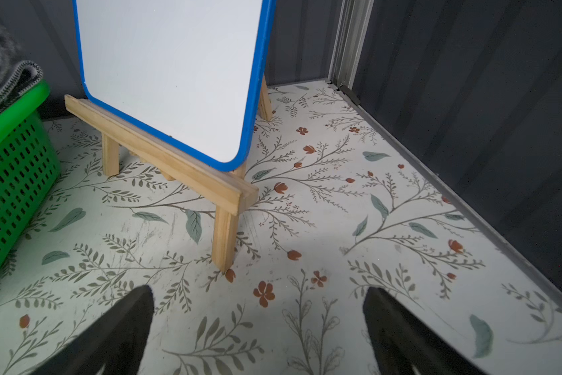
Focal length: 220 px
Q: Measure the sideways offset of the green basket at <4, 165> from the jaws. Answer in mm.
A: Left 220 mm.
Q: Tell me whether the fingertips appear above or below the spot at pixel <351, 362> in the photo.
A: Above.
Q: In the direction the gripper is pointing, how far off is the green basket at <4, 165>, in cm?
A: 10.8 cm.
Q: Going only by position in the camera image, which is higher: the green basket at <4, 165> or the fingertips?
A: The green basket at <4, 165>.
